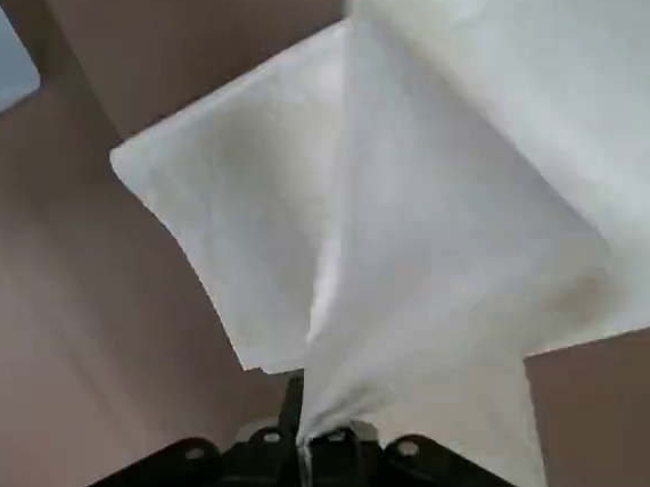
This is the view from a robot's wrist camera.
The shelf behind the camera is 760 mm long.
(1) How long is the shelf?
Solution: 760 mm
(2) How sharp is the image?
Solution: Soft and somewhat blurry.
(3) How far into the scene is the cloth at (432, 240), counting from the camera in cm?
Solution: 24.3 cm.
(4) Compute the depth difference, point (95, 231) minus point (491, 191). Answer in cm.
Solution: 16.7 cm.
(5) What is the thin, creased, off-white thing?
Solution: It looks like a piece of cloth or a similar thin, soft sheet.
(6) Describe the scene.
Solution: A black gripper at the bottom edge is pinching a creased, off-white, cloth-like sheet. The sheet spreads upward in overlapping folds over a plain brownish surface. Part of a pale object with a rounded corner shows at the upper left.
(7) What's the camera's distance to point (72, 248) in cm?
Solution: 43.7 cm.
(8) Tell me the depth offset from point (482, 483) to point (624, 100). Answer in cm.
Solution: 15.4 cm.
